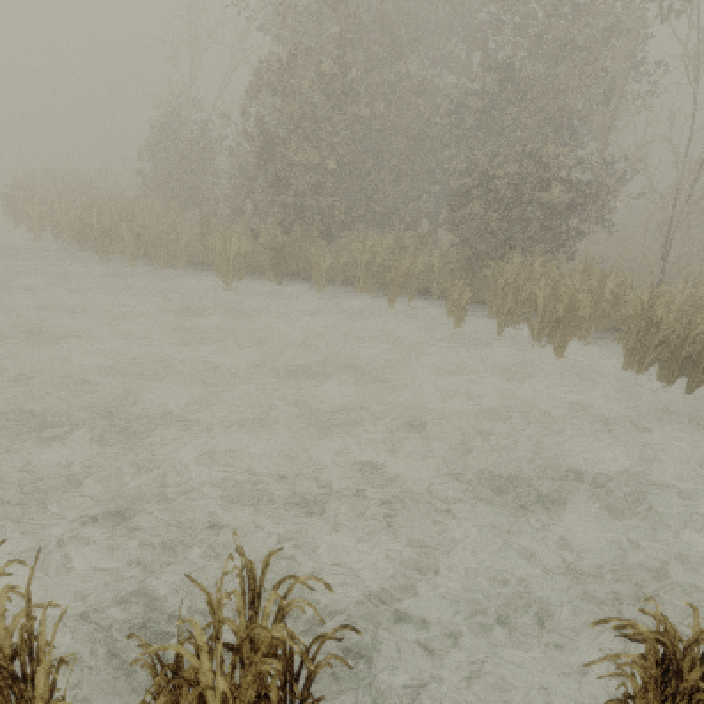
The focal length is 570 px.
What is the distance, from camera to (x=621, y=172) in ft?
73.3

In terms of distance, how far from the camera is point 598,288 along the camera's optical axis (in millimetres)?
15358

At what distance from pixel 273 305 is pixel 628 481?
415 inches

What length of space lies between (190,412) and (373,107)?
15214 millimetres

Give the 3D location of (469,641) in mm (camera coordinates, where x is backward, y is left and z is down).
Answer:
(-5313, -1120, 2796)

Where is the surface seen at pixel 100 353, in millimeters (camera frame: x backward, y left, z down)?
(-11760, 5443, 45)

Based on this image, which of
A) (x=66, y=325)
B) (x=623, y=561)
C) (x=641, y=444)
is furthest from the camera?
(x=66, y=325)

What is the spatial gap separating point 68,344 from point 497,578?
1019 centimetres

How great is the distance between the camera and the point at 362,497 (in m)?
7.55

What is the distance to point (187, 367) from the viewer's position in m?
11.5

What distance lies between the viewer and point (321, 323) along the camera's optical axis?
15295mm

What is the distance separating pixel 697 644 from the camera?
11.6ft

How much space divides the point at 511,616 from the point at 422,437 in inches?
158

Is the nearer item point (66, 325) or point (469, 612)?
point (469, 612)

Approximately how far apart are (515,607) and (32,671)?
186 inches

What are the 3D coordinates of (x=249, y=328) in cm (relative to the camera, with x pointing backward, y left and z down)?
(-1436, 265, -53)

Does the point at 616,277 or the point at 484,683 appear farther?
the point at 616,277

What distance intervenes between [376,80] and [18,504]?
18591mm

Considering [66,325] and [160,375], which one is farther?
[66,325]

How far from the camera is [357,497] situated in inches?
297

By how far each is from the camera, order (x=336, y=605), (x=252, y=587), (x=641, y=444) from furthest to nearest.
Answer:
(x=641, y=444)
(x=336, y=605)
(x=252, y=587)

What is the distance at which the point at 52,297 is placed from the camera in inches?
608

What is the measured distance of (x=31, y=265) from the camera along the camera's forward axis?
1881cm
